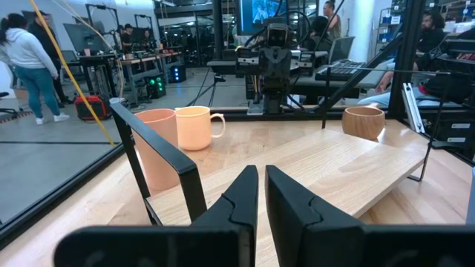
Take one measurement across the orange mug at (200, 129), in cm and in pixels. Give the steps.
True size ≈ 10.6 cm
Edge pixels: (199, 106), (202, 148)
Apparent size = √((202 - 199)² + (148 - 106)²) = 42 px
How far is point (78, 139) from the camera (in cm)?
309.7
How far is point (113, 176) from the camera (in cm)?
47.4
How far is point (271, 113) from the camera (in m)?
0.763
